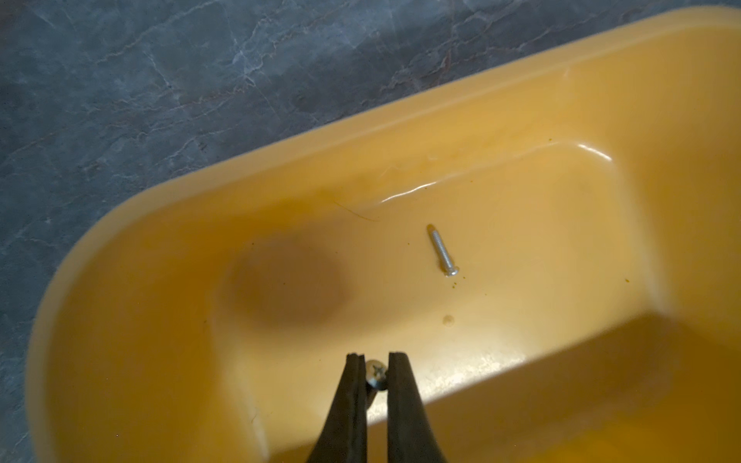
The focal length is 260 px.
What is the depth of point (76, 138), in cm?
13.1
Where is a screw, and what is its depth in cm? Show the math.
Pixel: (451, 271)
Opposite edges: (427, 227), (454, 275)
Span in pixels = √((454 - 427)² + (275 - 227)²) = 55 px
Physical span ≈ 2.6 cm
Distance from the camera = focal length × physical span / span in pixels = 260 × 2.6 / 55 = 12.3 cm
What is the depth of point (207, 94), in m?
0.134
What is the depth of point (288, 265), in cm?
12.9
